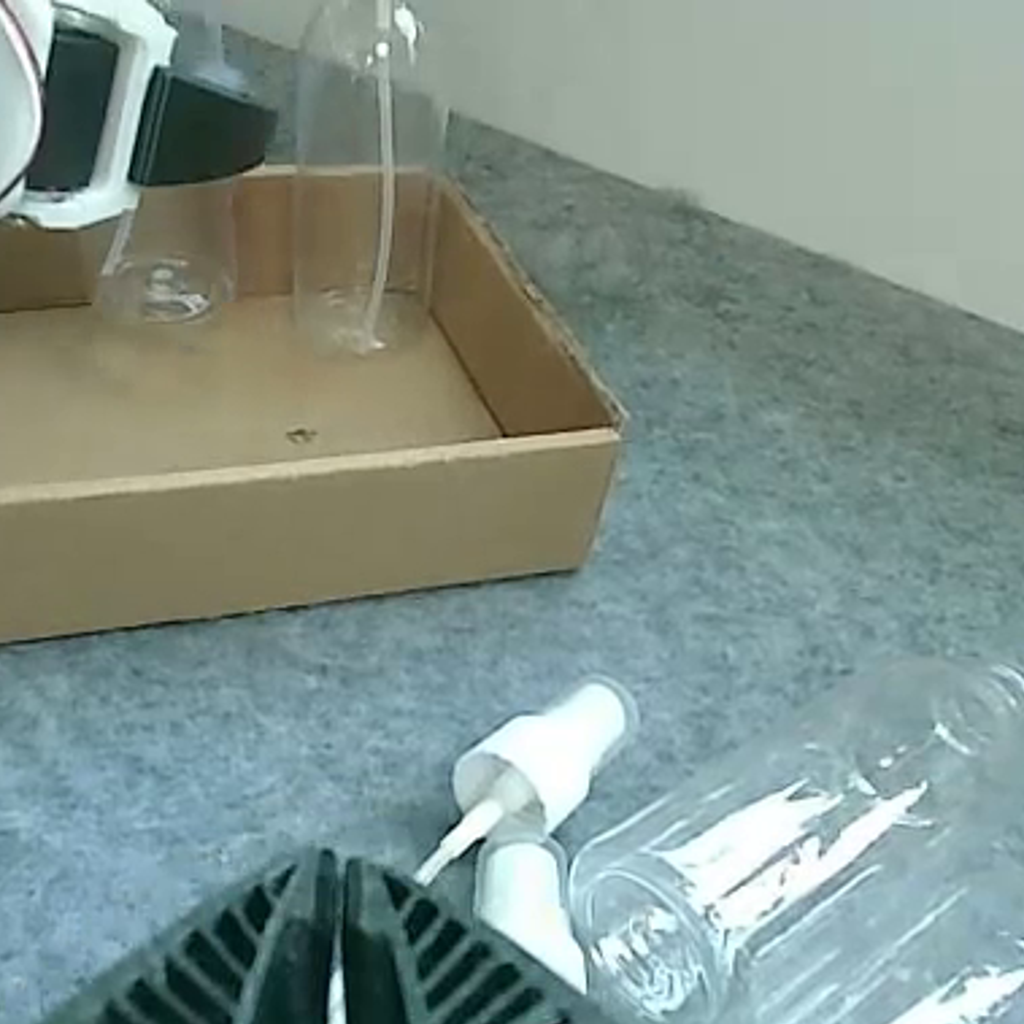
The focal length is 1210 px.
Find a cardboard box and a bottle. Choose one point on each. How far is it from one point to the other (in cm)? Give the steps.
Cardboard box: at (439, 452), depth ≈ 26.3 cm
Bottle: at (368, 114), depth ≈ 32.1 cm
Offset in the image plane ≈ 9.9 cm
Depth offset = 32.1 - 26.3 = 5.8 cm
Total distance = √(offset in the image plane² + depth offset²) = √(9.9² + 5.8²) = 11.5 cm
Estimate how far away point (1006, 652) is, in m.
0.300
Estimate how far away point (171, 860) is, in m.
0.233
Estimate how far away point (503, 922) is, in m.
0.212
